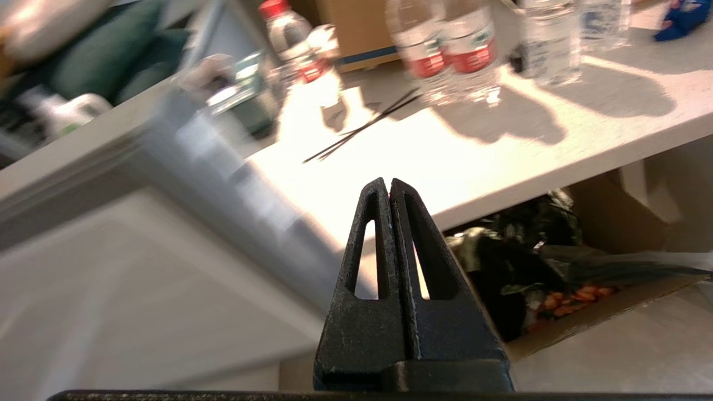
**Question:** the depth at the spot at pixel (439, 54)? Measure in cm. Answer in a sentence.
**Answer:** From where the picture was taken, the spot at pixel (439, 54) is about 49.3 centimeters away.

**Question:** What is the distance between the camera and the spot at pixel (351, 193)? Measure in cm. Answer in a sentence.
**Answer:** The depth of the spot at pixel (351, 193) is 53.0 centimeters.

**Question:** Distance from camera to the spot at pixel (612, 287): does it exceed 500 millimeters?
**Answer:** Yes

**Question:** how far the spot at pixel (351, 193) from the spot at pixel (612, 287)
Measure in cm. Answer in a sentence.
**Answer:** Measured in 3D, the distance from the spot at pixel (351, 193) to the spot at pixel (612, 287) is 85.7 centimeters.

